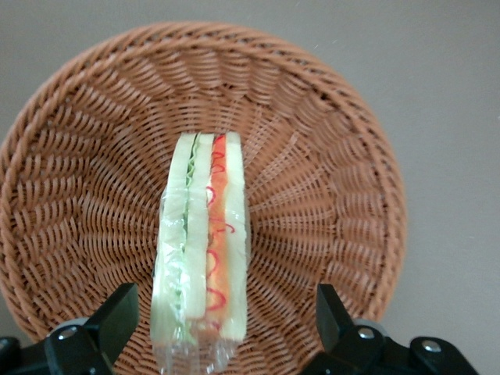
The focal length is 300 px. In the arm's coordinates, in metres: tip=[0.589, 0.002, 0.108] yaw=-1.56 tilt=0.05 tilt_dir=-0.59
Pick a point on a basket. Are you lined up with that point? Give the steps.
Basket: pixel (87, 150)
Spot straight below the gripper: (229, 288)
Error right in the image ≈ -0.114 m
Error up in the image ≈ 0.077 m
Image right, in the arm's axes = (cos(yaw), sin(yaw)) = (cos(-1.56), sin(-1.56)) = (0.011, -1.000)
Image up, in the arm's axes = (-sin(yaw), cos(yaw)) = (1.000, 0.011)
Move = error right · image right + error up · image up = -0.114 · (0.011, -1.000) + 0.077 · (1.000, 0.011) = (0.076, 0.115) m
Target = tip + move = (0.589, 0.002) + (0.076, 0.115) = (0.665, 0.117) m
Length of the move = √(0.076² + 0.115²) = 0.138 m
Lined up (within 0.02 m)? 0.138 ≥ 0.02, so no
